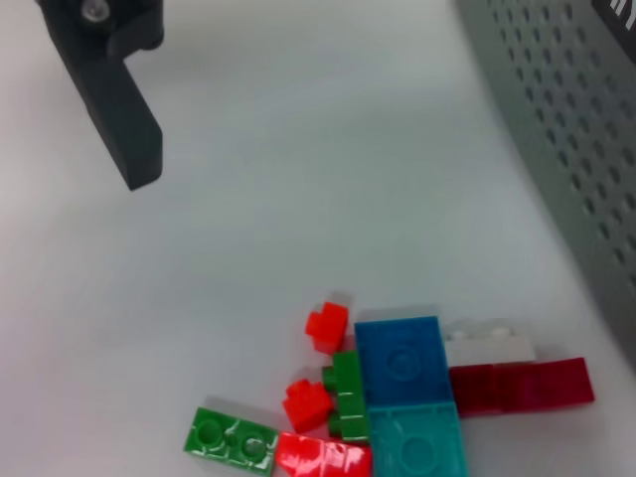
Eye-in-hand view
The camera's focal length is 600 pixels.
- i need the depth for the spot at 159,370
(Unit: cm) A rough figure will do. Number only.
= 23
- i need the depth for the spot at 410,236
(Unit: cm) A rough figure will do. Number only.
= 25
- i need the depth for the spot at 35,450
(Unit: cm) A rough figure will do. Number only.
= 22
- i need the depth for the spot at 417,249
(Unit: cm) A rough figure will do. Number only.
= 25
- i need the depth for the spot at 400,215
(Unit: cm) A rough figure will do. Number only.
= 26
